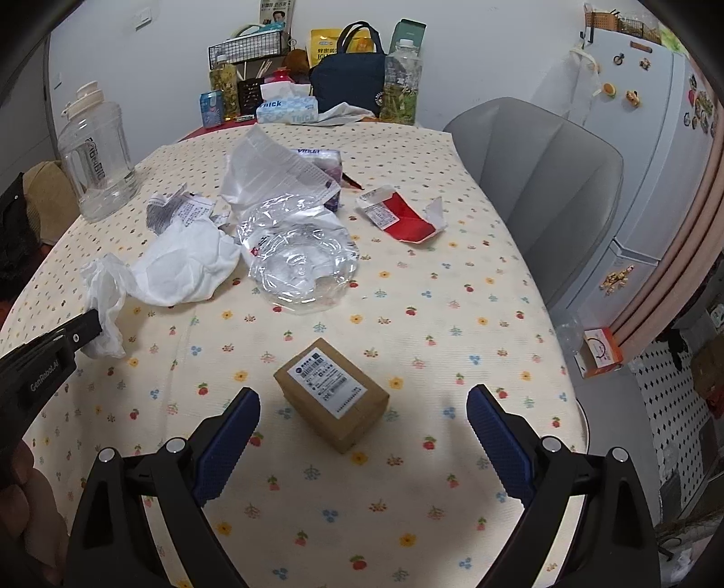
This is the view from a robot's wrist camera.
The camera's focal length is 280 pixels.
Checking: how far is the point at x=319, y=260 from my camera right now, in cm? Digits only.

18.6

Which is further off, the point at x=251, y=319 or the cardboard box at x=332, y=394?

point at x=251, y=319

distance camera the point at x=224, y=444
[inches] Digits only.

3.0

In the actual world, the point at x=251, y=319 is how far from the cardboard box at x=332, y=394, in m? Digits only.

0.089

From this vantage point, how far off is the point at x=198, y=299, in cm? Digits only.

17.2

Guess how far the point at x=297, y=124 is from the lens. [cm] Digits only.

48.2

